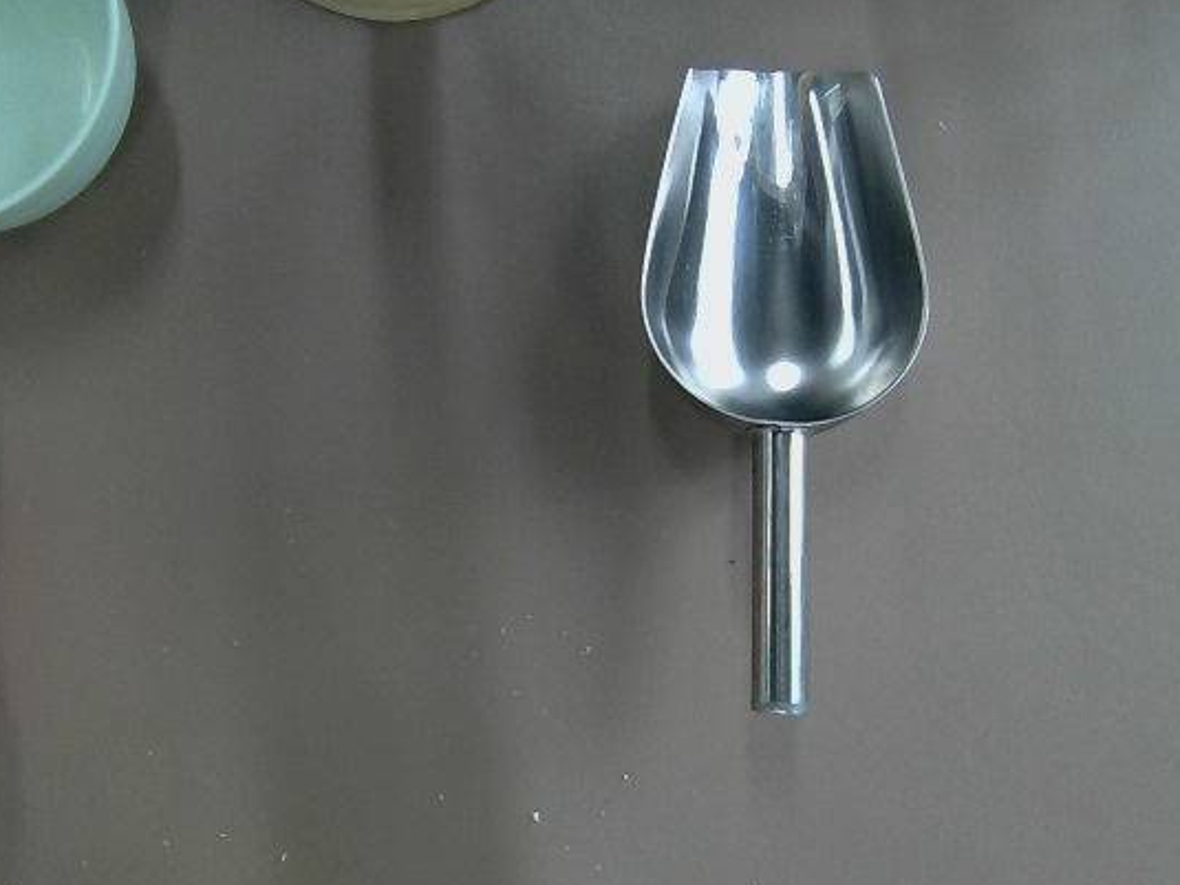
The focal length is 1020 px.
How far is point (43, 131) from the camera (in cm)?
39.5
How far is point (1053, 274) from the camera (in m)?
0.38
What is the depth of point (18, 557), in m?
0.40
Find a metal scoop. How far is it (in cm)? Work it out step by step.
Position in the image: (781, 270)
Opposite edges: (784, 73), (784, 711)
Size in the image = 711 - 73 = 638 px
Actual size: about 23.1 cm
Distance = focal length * actual size / size in the image = 1020 * 23.1 / 638 = 36.9 cm
